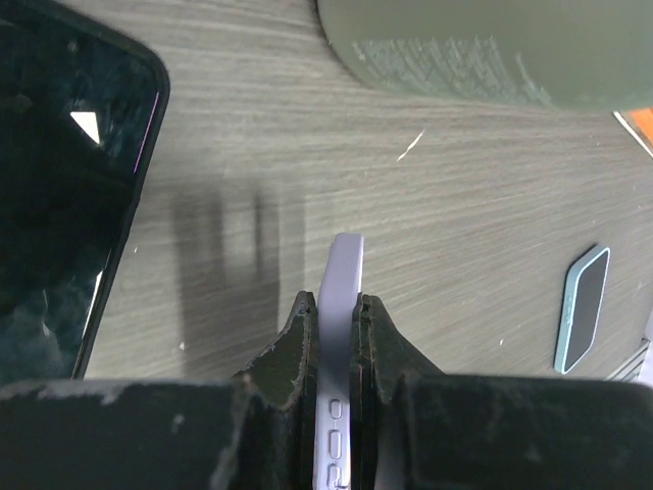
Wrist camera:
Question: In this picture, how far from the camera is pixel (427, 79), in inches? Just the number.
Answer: 6.7

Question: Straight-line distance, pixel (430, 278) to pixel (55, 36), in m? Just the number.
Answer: 0.242

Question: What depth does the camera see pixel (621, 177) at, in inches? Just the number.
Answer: 18.1

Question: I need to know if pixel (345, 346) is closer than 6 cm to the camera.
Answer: No.

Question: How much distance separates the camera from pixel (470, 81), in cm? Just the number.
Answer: 15.4

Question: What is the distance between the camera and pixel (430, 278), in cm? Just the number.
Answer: 30.1

